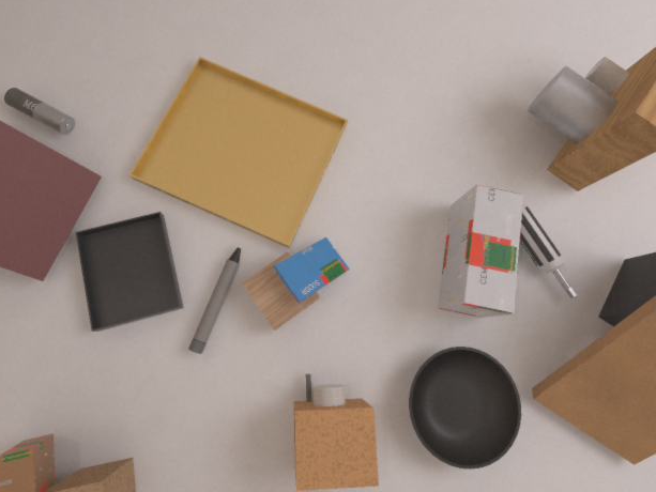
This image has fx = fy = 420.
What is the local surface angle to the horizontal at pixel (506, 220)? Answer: approximately 0 degrees
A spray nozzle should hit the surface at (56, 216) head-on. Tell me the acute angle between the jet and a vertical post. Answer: approximately 46 degrees
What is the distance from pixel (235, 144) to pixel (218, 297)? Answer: approximately 17.0 cm
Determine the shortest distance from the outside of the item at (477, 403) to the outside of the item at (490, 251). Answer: approximately 3.4 cm
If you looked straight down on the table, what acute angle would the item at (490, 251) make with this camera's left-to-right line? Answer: approximately 79 degrees
